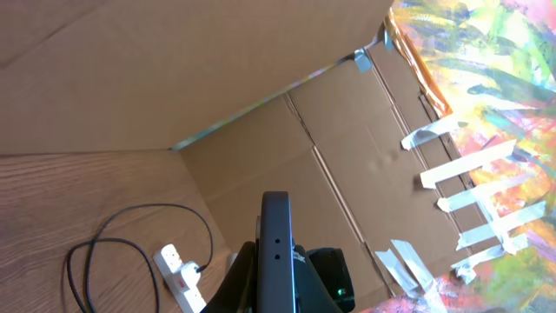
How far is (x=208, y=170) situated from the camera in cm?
103.1

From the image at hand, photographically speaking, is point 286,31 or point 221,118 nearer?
point 286,31

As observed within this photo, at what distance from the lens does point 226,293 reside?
6.2 centimetres

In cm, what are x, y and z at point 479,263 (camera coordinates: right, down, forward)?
(68.6, 36.6, 95.7)

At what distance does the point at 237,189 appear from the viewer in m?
1.02

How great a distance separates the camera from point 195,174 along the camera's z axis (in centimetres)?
103.6

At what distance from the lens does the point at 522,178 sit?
932 mm

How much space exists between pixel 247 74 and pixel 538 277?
3.779ft

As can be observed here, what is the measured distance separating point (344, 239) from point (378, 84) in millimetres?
551

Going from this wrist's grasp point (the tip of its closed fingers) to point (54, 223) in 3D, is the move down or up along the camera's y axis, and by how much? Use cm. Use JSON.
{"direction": "down", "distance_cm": 7.2}

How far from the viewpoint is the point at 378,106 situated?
0.97m

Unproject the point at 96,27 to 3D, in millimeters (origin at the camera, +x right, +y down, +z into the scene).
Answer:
(-188, -134, 288)

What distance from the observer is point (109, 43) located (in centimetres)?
32.0

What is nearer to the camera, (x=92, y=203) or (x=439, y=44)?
(x=92, y=203)

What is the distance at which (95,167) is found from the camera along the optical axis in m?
0.59

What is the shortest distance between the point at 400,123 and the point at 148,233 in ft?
2.74

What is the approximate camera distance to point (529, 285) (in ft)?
3.10

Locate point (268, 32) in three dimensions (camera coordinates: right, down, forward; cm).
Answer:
(-1.9, -22.1, 50.0)

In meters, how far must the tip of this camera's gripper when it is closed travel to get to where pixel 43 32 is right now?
0.31

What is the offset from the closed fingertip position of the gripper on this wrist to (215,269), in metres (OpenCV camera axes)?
(-0.192, 0.307, 0.760)

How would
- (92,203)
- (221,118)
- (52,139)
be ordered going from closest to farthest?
(52,139)
(92,203)
(221,118)

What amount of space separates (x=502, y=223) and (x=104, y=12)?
120.1 centimetres

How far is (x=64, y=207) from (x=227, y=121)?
58.5 cm

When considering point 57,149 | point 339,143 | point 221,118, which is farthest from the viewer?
point 339,143

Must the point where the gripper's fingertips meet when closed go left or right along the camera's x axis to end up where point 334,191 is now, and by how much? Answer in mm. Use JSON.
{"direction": "right", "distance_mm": 198}

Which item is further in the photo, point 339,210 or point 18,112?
point 339,210
